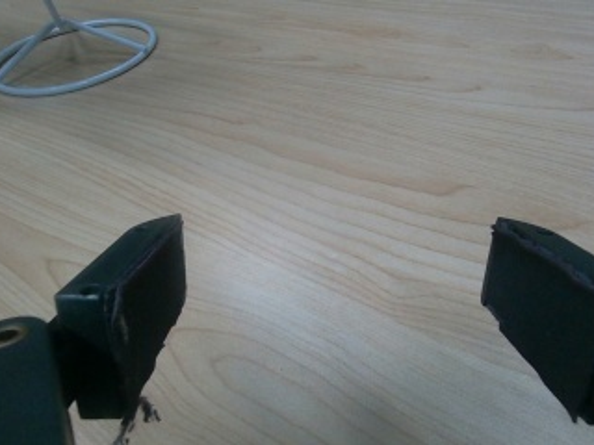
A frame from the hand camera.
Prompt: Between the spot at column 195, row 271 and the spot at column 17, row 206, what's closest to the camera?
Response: Of the spot at column 195, row 271 and the spot at column 17, row 206, the one in front from the camera's view is the spot at column 195, row 271.

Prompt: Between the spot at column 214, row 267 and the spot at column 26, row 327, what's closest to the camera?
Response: Of the spot at column 214, row 267 and the spot at column 26, row 327, the one in front from the camera's view is the spot at column 26, row 327.

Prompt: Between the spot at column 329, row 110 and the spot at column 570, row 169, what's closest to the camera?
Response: Of the spot at column 329, row 110 and the spot at column 570, row 169, the one in front from the camera's view is the spot at column 570, row 169.

